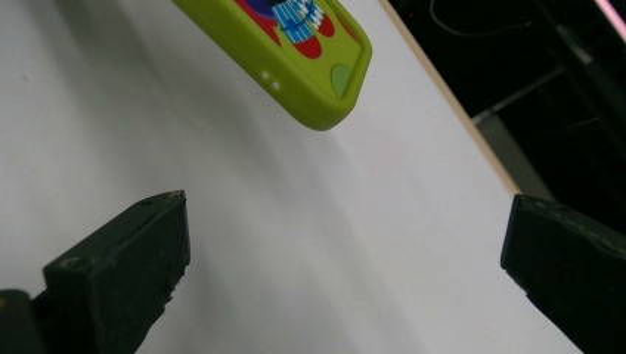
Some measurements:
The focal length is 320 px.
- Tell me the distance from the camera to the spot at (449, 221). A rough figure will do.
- 10 inches.
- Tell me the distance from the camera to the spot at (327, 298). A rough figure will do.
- 6 inches.
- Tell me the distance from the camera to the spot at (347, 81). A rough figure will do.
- 5 inches.
